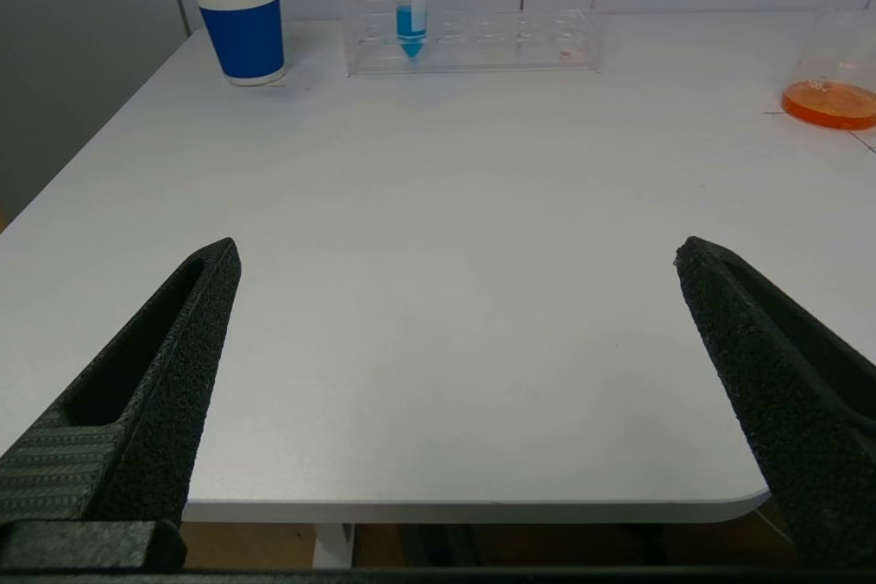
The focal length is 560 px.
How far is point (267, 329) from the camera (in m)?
0.28
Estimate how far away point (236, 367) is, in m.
0.27
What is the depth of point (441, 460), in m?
0.23
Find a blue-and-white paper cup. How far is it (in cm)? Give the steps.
Pixel: (243, 21)
Edges: (205, 26), (281, 21)
Apparent size = sqrt((281 - 205)^2 + (26 - 21)^2) = 76 px
Actual size ≈ 6.6 cm
Distance = focal length * actual size / apparent size = 560 * 6.6 / 76 = 48.6 cm
